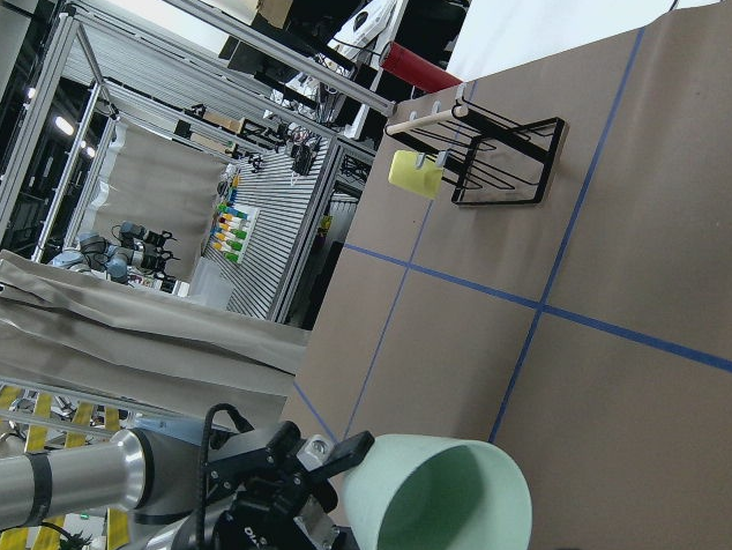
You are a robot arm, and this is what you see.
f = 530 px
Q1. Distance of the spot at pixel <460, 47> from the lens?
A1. 143.2 cm

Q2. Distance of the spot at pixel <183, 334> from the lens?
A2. 182.8 cm

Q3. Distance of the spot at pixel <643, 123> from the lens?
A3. 65.5 cm

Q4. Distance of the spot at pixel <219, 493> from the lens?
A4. 35.6 cm

